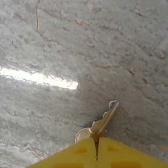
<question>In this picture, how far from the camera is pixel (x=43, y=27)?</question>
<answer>It's 8.9 cm away.</answer>
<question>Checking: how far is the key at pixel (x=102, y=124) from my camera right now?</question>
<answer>Roughly 9.9 cm from the viewpoint.</answer>
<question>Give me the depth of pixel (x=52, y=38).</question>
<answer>It's roughly 8.9 cm from the lens.</answer>
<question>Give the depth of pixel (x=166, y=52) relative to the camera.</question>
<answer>Somewhere near 8.1 cm.</answer>
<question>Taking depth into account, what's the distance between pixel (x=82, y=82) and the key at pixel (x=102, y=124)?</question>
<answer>The distance is about 2.3 cm.</answer>
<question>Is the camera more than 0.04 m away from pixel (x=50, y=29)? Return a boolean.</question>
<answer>true</answer>
